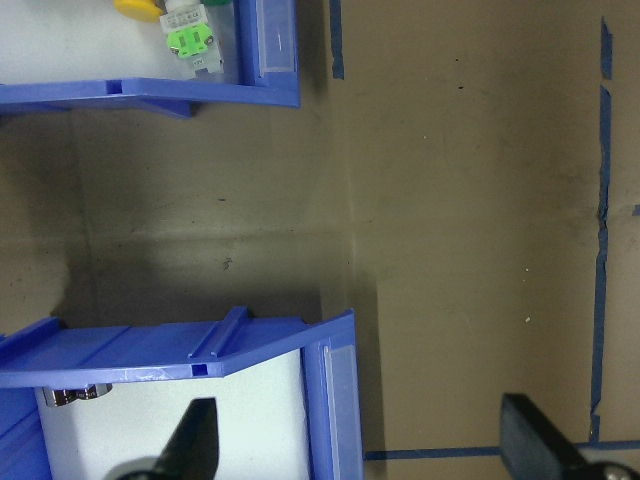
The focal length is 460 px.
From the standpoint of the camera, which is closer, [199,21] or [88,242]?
[199,21]

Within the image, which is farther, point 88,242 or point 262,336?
point 88,242

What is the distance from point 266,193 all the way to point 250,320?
0.405 ft

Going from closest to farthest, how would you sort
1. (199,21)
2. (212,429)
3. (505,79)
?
(212,429), (199,21), (505,79)

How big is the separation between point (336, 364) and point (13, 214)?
341 mm

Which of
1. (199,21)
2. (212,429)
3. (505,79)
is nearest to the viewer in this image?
(212,429)

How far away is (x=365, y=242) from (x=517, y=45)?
0.22 metres

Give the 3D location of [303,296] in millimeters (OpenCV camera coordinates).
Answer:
(-20, 56, 449)

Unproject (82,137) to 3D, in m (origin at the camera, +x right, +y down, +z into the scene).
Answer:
(-0.226, -0.096, 0.433)

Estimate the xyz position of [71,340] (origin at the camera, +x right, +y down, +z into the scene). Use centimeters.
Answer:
(-22.6, 9.0, 41.3)

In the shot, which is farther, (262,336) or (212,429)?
(262,336)

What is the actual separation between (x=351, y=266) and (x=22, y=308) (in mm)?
330

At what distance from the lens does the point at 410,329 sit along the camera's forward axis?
1.479 ft

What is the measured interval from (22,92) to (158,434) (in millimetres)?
323

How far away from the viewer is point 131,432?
0.45 m

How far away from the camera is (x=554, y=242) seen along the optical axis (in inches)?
17.08

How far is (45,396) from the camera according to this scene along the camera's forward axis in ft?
1.36

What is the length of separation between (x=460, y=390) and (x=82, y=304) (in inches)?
15.12

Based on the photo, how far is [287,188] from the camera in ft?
1.42

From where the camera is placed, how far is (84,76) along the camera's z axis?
40.3 cm

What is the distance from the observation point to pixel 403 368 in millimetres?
457

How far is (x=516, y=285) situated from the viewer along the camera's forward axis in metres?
0.44

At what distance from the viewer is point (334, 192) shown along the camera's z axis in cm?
43.3
